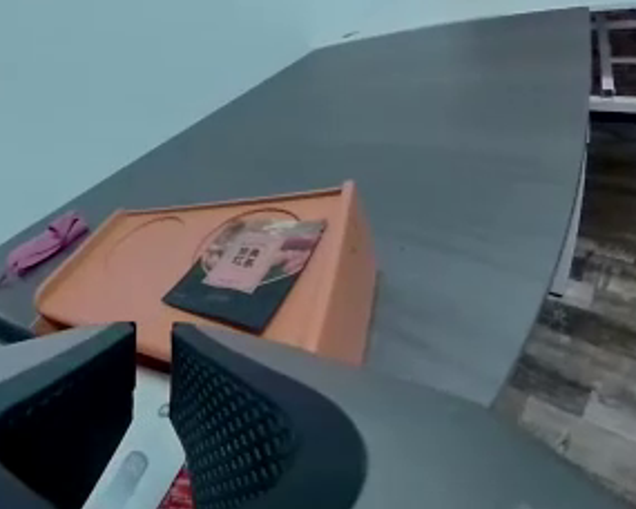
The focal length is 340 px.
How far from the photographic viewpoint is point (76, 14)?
1.548 feet

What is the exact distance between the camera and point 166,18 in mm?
625

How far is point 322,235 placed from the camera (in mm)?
213

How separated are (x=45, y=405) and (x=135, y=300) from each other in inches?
6.67

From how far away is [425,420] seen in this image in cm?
7.4

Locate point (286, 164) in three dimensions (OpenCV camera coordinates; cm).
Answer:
(-3.8, -12.1, 46.0)

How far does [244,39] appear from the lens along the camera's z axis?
798 mm

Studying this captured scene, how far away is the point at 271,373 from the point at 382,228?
244mm

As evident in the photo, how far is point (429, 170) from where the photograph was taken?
0.356 meters

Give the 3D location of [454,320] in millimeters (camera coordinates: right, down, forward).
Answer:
(85, 42, 230)

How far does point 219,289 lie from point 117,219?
179mm

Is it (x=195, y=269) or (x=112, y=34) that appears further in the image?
(x=112, y=34)

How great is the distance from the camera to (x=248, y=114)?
68.3cm

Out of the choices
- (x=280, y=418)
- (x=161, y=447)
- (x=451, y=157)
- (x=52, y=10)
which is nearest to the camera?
(x=280, y=418)

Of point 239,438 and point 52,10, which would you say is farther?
point 52,10

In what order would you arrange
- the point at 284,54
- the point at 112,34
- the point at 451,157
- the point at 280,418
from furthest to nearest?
the point at 284,54
the point at 112,34
the point at 451,157
the point at 280,418

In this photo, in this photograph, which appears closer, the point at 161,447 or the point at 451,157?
the point at 161,447

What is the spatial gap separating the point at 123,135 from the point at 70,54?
0.751ft

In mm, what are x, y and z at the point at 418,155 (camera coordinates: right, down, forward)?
(113, -102, 384)

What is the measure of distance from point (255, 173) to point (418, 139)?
214 mm

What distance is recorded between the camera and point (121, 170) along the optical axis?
26.41 inches

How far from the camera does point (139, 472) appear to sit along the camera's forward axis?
0.584 feet

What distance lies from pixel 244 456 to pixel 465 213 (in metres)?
0.269
